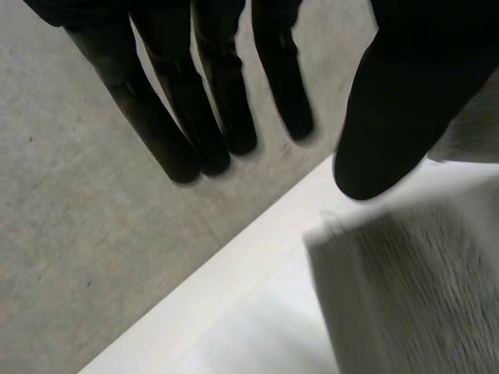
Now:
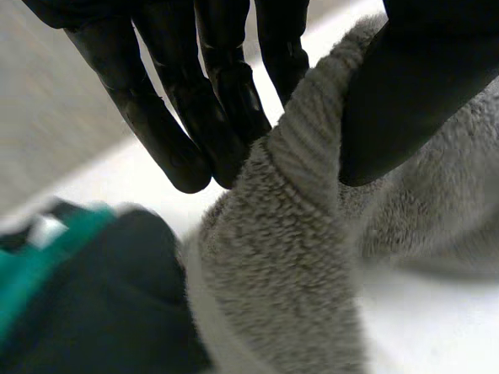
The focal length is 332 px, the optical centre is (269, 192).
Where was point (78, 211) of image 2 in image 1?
out of view
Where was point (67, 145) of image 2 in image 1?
[31, 370]
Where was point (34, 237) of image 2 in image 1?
out of view
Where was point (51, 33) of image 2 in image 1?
[17, 254]
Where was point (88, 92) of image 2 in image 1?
[58, 304]
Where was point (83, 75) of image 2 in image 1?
[52, 288]
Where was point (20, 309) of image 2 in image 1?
out of view
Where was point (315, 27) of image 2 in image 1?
[295, 186]
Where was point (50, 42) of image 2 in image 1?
[15, 263]
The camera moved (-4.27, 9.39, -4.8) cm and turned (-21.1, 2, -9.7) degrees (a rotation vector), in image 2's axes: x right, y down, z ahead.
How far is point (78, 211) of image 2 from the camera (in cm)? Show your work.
In image 1: out of view, so can't triangulate
Depth: about 37.5 cm
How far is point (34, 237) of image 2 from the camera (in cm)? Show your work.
In image 1: out of view, so can't triangulate
Depth: about 35.0 cm
